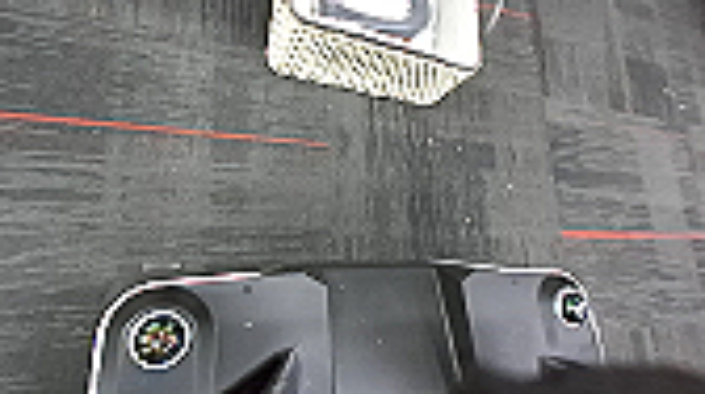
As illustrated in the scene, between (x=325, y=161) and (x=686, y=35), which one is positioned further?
(x=686, y=35)

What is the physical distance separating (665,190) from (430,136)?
0.863 m

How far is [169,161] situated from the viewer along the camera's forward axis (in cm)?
66.2

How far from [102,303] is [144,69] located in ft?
1.352

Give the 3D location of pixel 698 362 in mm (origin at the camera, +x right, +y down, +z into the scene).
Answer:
(999, 443, 1062)

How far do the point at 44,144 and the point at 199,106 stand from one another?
249mm

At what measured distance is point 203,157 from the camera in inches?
26.97

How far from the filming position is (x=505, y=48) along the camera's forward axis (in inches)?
40.70

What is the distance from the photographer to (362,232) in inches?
30.32

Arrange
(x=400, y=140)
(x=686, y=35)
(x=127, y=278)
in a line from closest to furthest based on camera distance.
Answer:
1. (x=127, y=278)
2. (x=400, y=140)
3. (x=686, y=35)

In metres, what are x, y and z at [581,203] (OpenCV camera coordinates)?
(0.638, -0.011, 1.023)

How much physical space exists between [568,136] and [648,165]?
33.9 cm

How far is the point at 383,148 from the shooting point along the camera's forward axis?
828 millimetres

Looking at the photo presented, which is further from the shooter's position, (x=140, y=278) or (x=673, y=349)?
(x=673, y=349)

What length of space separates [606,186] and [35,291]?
1327 mm

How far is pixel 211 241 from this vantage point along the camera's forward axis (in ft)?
2.173

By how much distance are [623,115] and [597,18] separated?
1.103ft

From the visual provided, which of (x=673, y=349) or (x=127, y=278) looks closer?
(x=127, y=278)

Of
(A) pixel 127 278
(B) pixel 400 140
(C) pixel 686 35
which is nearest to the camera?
(A) pixel 127 278

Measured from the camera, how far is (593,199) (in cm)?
104.4

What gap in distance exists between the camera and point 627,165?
112.7cm

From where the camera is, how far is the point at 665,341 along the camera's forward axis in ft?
3.394

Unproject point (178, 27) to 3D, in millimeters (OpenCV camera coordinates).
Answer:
(-322, -343, 712)
